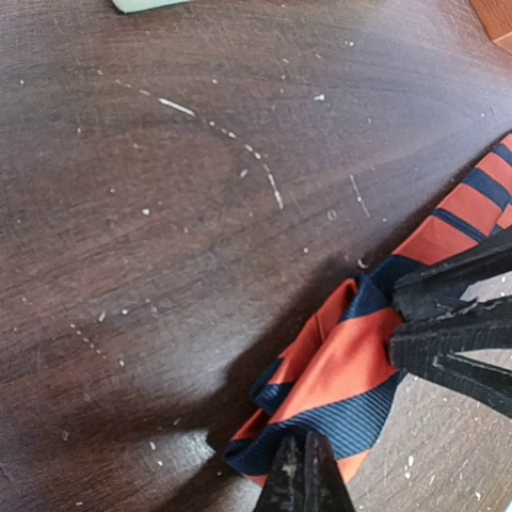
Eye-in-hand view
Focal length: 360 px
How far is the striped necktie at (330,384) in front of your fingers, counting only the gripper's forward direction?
1.1 centimetres

